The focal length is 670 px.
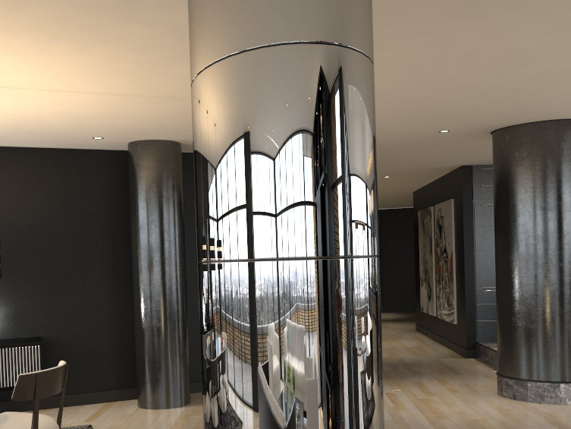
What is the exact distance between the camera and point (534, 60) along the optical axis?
14.7 ft

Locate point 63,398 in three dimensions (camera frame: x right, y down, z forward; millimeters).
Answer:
(-1591, 1312, 4709)

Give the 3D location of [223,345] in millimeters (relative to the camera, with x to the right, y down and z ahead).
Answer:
(-188, 396, 1997)

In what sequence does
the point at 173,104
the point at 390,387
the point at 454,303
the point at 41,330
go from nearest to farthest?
the point at 173,104
the point at 41,330
the point at 390,387
the point at 454,303

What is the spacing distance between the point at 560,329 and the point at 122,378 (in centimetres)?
457

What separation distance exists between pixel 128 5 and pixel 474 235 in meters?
7.12

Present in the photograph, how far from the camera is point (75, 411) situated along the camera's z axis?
671 centimetres

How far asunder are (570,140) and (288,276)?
5419 mm

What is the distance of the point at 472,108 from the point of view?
5897 millimetres

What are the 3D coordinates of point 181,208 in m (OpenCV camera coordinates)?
(-1.08, -0.06, 7.03)

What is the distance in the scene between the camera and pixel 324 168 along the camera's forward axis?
187 cm

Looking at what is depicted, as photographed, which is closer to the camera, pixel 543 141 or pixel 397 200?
pixel 543 141

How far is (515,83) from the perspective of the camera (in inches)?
200

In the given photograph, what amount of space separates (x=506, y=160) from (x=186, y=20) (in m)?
4.22

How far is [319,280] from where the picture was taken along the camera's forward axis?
1849mm

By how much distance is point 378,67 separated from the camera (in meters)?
4.55

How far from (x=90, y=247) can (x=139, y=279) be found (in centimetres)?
77

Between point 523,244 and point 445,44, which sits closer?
point 445,44

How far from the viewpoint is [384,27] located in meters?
3.78

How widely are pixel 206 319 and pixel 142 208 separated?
16.0 feet

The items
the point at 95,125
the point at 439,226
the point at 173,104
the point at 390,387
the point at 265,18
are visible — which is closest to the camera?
the point at 265,18

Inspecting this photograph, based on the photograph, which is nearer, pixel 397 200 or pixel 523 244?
pixel 523 244

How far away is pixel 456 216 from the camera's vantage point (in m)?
9.89
